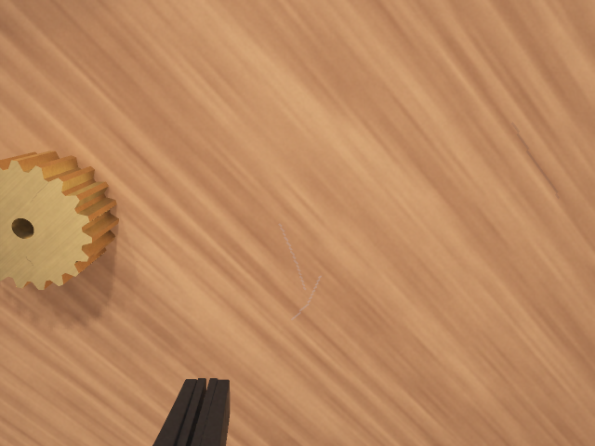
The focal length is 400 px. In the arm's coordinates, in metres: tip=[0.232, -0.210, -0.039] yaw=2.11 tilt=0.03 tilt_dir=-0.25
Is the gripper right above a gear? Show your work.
Gear: pixel (51, 218)
Where the gripper would land: (238, 295)
Error right in the picture ≈ -0.058 m
Error up in the picture ≈ 0.037 m
Picture right, in the arm's axes = (cos(yaw), sin(yaw)) = (cos(2.11), sin(2.11)) = (-0.513, 0.858)
Picture up, in the arm's axes = (-sin(yaw), cos(yaw)) = (-0.858, -0.513)
Move = error right · picture right + error up · picture up = -0.058 · (-0.513, 0.858) + 0.037 · (-0.858, -0.513) = (-0.002, -0.069) m
Target = tip + move = (0.232, -0.210) + (-0.002, -0.069) = (0.230, -0.279) m
Length of the move = √((-0.002)² + (-0.069)²) = 0.069 m
Lined up (within 0.02 m)? 0.069 ≥ 0.02, so no
